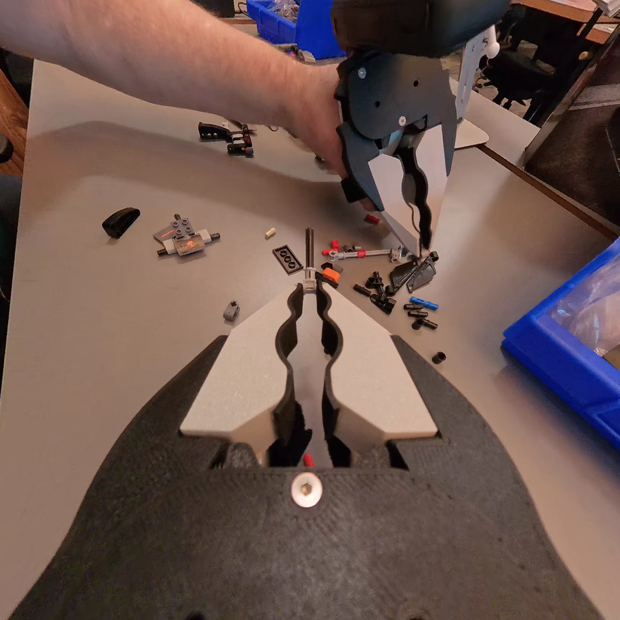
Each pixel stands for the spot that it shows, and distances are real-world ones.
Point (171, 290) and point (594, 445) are 332 millimeters apart.
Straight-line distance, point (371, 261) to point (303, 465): 184 millimeters.
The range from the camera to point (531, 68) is 1622 millimeters.
